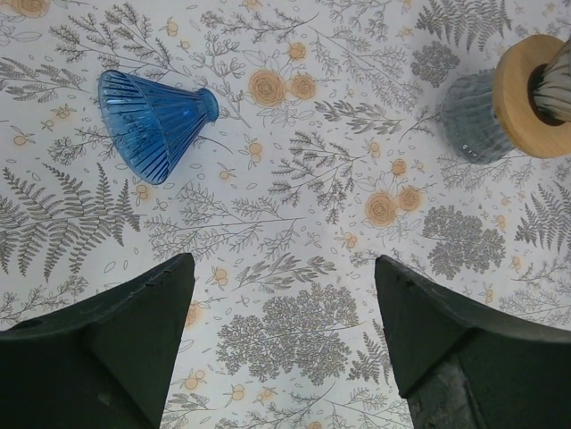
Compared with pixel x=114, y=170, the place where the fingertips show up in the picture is lower.
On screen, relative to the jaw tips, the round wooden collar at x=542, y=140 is higher.
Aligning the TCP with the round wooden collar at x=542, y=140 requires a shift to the right.
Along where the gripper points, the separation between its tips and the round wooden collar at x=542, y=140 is 0.188 metres.
